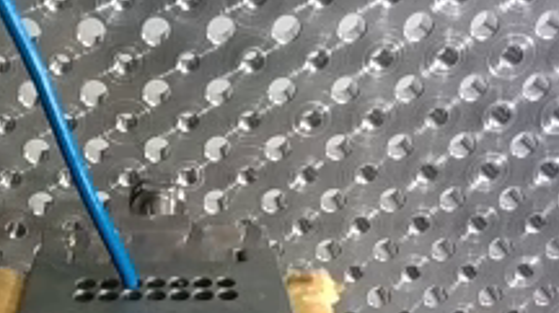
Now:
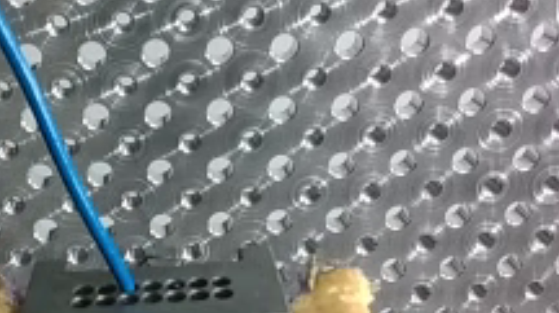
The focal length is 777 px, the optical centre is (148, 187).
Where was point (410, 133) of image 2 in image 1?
[418, 57]
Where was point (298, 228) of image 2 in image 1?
[298, 155]
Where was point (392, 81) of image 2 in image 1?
[402, 1]
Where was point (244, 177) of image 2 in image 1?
[244, 100]
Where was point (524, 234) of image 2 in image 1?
[528, 166]
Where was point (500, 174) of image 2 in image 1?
[509, 103]
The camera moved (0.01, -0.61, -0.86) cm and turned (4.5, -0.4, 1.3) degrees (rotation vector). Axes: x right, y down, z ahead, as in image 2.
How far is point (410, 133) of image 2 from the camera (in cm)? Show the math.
Same point in image 1: (418, 57)
Lens distortion: small
With the camera's turn undone = (418, 57) rotated by (-4.5, 0.4, -1.3) degrees = (419, 113)
Shift in y = 113 - 133 = -20 px
Pixels from centre = 113 - 187 = -74 px
Depth = (focal length * move down - pixels from centre * move ahead) / shift = (777 * (-0.61) - (-74) * (-0.86)) / (-20) = (-473.97 - 63.64) / (-20) = -537.61 / (-20) = 26.9 cm
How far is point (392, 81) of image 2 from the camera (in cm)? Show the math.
Same point in image 1: (402, 1)
Lens distortion: small
With the camera's turn undone = (402, 1) rotated by (-4.5, 0.4, -1.3) degrees = (400, 58)
Shift in y = 58 - 81 = -23 px
Pixels from centre = 58 - 187 = -129 px
Depth = (focal length * move down - pixels from centre * move ahead) / shift = (777 * (-0.61) - (-129) * (-0.86)) / (-23) = (-473.97 - 110.94) / (-23) = -584.91 / (-23) = 25.4 cm
